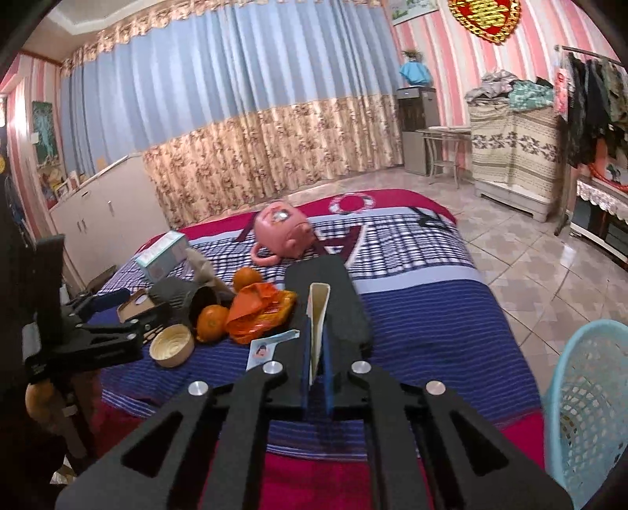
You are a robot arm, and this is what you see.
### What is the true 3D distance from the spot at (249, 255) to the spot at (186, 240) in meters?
Looks like 0.162 m.

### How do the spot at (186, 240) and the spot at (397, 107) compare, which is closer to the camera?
That's the spot at (186, 240).

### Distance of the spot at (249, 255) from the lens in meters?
Somewhere near 0.383 m.

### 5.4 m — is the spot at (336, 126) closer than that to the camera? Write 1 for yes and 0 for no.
1

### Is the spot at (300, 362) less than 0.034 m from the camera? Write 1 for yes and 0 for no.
0

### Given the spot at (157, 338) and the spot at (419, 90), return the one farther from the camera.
That would be the spot at (419, 90).

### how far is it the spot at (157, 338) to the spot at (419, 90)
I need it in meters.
They're about 2.800 m apart.

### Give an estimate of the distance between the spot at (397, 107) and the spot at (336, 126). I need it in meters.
Estimated: 0.833 m.

